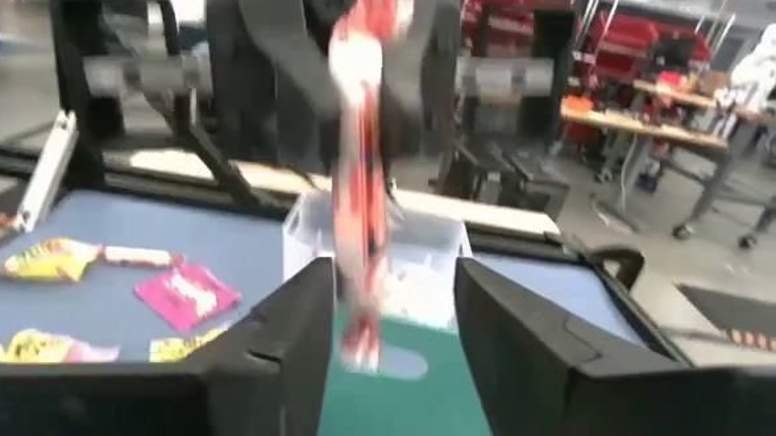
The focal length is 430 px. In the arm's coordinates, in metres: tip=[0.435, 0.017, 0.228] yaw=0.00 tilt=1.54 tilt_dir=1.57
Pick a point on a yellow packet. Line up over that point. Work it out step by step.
Yellow packet: pixel (54, 260)
Going straight down, the gripper lands at: (398, 273)
Offset right in the picture: about -0.279 m
Offset up in the picture: about 0.262 m
Picture right, in the arm's axes = (cos(yaw), sin(yaw)) = (cos(0.00), sin(0.00)) = (1.000, 0.000)
Picture up, in the arm's axes = (-sin(yaw), cos(yaw)) = (0.000, 1.000)
Move = offset right * picture right + offset up * picture up = -0.279 * (1.000, 0.000) + 0.262 * (0.000, 1.000) = (-0.279, 0.262) m
New position = tip + move = (0.435, 0.017) + (-0.279, 0.262) = (0.156, 0.279) m
Distance to move = sqrt((-0.279)^2 + 0.262^2) = 0.383 m
Already lined up (within 0.02 m)? 0.383 >= 0.02, so no
